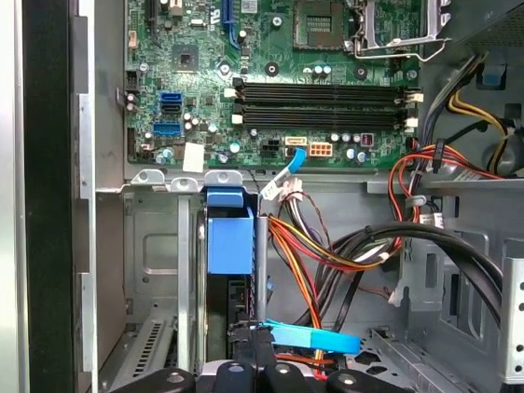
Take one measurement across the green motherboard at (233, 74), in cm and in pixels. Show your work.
True span ≈ 24.2 cm
Edges: (125, 74), (418, 74)
Span in pixels = 418 − 125 = 293 px
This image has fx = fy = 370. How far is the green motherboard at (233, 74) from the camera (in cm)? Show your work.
Depth = focal length × true span ÷ span in pixels = 370 × 24.2 ÷ 293 = 30.6 cm
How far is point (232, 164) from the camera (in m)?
0.308
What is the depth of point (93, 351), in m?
0.161
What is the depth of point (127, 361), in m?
0.238
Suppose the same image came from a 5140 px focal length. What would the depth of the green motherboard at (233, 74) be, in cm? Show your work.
Depth = focal length × true span ÷ span in pixels = 5140 × 24.2 ÷ 293 = 424.5 cm
